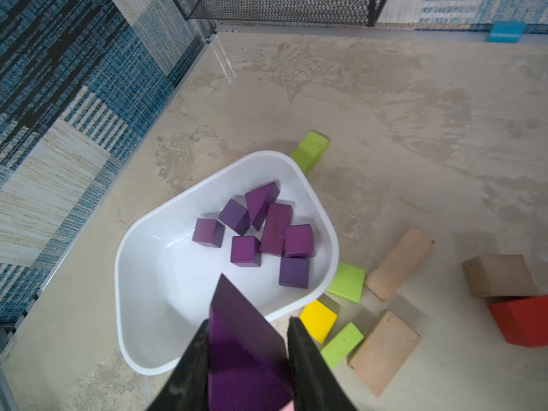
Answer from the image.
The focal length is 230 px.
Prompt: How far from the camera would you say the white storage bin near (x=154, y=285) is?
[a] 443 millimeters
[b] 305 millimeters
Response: [b]

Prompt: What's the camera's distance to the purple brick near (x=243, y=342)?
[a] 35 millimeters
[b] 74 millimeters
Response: [b]

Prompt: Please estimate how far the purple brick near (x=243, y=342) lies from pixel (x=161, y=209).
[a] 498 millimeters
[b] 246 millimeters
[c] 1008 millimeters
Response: [b]

